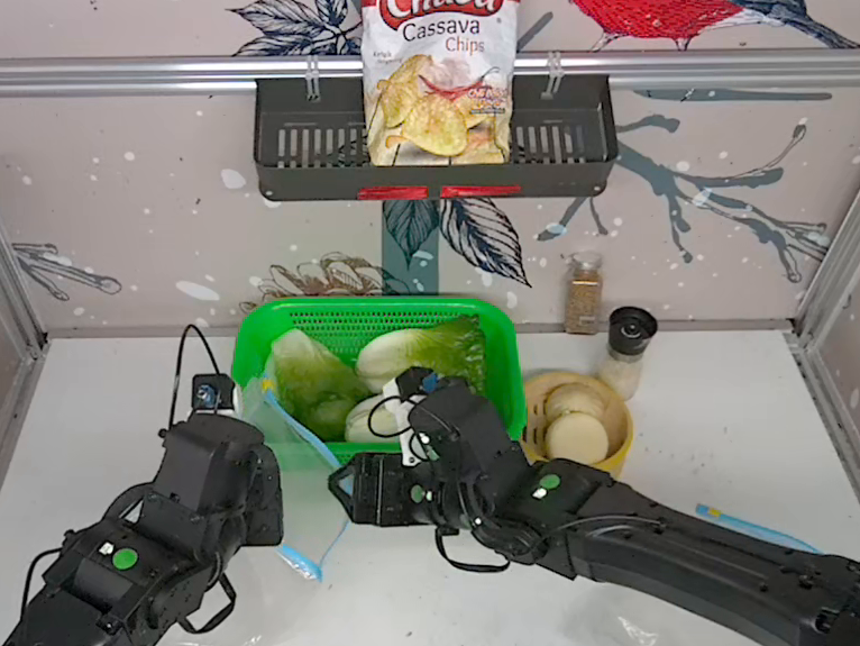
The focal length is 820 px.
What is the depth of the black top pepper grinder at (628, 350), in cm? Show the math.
Opposite edges: (624, 396), (633, 305)
Actual span: about 12.5 cm
Span in the image = sqrt((633 - 624)^2 + (396 - 305)^2) = 91 px
Distance from the camera = focal length * actual span / span in the image = 820 * 12.5 / 91 = 112.6 cm
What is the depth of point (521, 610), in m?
0.945
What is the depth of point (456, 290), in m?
1.221
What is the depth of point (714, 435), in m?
1.111
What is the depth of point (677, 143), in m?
1.071
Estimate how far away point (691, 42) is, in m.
0.969
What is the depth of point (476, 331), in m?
1.104
